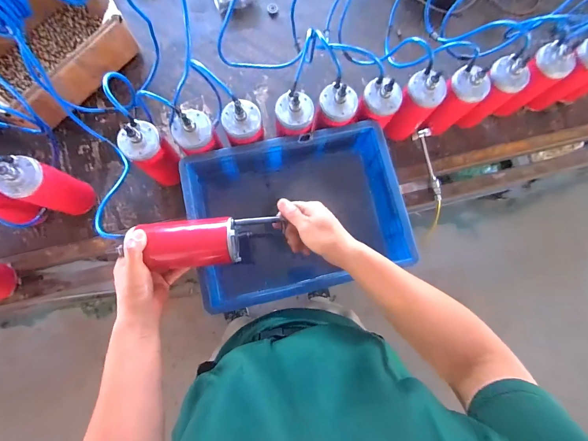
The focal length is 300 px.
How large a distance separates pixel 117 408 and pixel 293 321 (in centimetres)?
27.3

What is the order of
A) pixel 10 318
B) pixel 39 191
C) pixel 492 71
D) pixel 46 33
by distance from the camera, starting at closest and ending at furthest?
pixel 39 191
pixel 492 71
pixel 46 33
pixel 10 318

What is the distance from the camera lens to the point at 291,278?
2.306 feet

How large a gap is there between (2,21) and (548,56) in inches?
36.50

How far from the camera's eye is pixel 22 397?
1.341 metres

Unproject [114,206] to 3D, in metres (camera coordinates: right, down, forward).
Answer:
(-0.408, -0.032, 0.673)

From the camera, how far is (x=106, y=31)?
62.2 cm

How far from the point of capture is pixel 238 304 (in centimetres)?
57.0

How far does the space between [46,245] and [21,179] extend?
20.7 centimetres

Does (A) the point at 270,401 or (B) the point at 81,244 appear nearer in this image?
(A) the point at 270,401

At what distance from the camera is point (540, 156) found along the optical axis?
129.7 centimetres

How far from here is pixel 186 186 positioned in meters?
0.548

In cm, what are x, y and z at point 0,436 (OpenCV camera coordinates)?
(-127.8, 94.1, 129.2)

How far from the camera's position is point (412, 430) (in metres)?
0.247

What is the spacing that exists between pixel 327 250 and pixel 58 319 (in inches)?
60.05

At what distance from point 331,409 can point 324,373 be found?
69 millimetres

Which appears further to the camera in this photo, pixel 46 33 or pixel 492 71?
pixel 46 33

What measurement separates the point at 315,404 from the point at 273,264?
0.415 m

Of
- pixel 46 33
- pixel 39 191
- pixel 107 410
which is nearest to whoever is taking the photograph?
pixel 107 410

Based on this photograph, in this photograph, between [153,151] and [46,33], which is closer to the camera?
[153,151]

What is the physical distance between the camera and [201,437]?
297 mm

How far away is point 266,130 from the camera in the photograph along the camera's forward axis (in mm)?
730

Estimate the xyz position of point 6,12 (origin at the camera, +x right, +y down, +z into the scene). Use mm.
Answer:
(-378, -274, 388)
